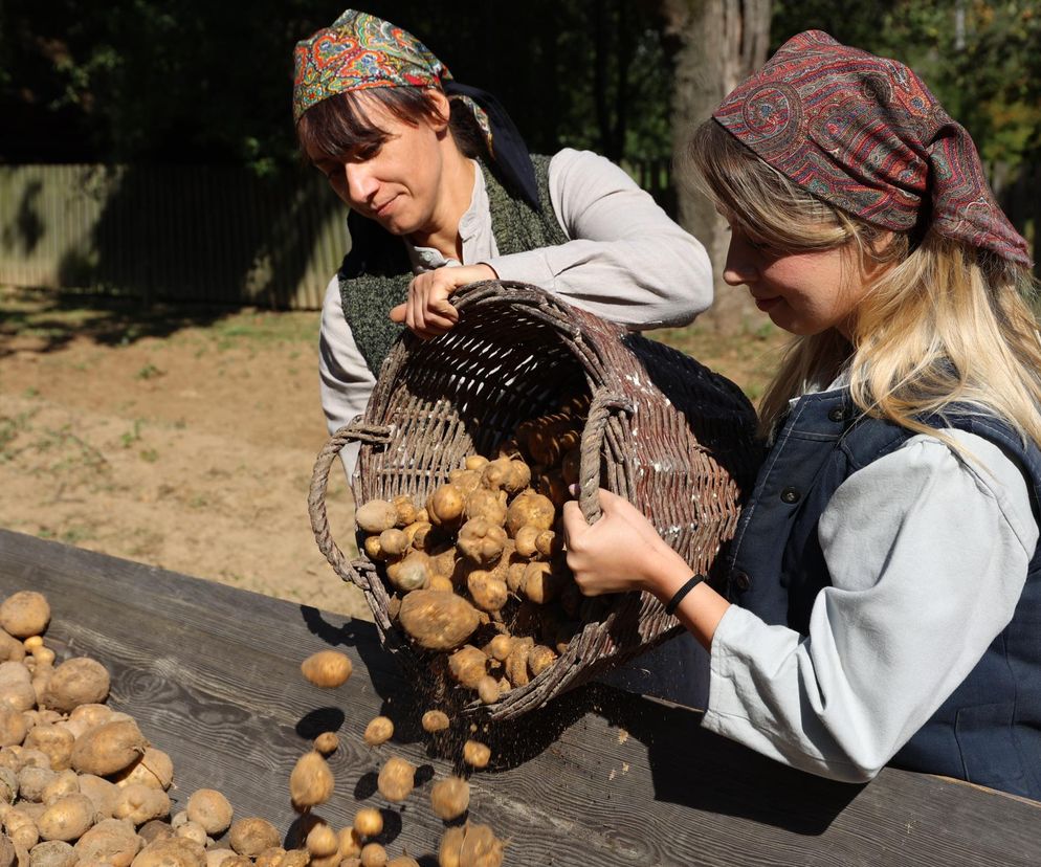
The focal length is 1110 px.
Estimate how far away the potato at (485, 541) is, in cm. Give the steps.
Endpoints: (459, 530), (503, 553)
Actual size ≈ 8.7 cm
Size in the image = √((503 - 459)² + (553 - 530)²) = 50 px
Depth = focal length · actual size / size in the image = 1110 · 8.7 / 50 = 193.1 cm
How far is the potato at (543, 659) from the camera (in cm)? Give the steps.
Endpoints: (538, 644), (538, 675)
Actual size ≈ 5.0 cm
Size in the image = 675 - 644 = 31 px
Depth = focal length · actual size / size in the image = 1110 · 5.0 / 31 = 179.0 cm
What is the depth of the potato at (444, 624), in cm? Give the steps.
Endpoints: (397, 618), (481, 619)
Actual size ≈ 13.8 cm
Size in the image = √((481 - 397)² + (619 - 618)²) = 84 px
Depth = focal length · actual size / size in the image = 1110 · 13.8 / 84 = 182.4 cm
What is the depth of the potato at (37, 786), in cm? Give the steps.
Endpoints: (16, 777), (57, 777)
Actual size ≈ 8.9 cm
Size in the image = 57 - 16 = 41 px
Depth = focal length · actual size / size in the image = 1110 · 8.9 / 41 = 241.0 cm
